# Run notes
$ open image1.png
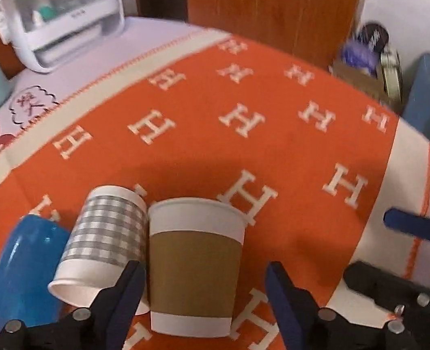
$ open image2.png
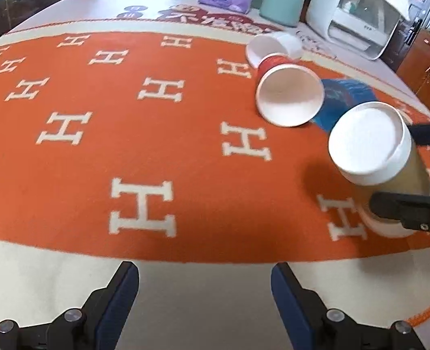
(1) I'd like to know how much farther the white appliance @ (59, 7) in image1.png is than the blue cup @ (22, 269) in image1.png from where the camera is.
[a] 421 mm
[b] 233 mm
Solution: b
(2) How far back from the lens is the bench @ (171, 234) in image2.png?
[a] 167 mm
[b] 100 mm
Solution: a
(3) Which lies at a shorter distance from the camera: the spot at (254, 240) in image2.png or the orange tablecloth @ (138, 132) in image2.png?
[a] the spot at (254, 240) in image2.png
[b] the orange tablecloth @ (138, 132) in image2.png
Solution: a
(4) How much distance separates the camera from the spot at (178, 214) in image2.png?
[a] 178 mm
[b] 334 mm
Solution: a
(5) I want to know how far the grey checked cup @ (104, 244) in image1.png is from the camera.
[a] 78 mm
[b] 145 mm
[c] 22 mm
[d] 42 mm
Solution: b
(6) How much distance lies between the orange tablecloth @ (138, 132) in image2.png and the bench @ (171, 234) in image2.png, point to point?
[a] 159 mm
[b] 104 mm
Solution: b
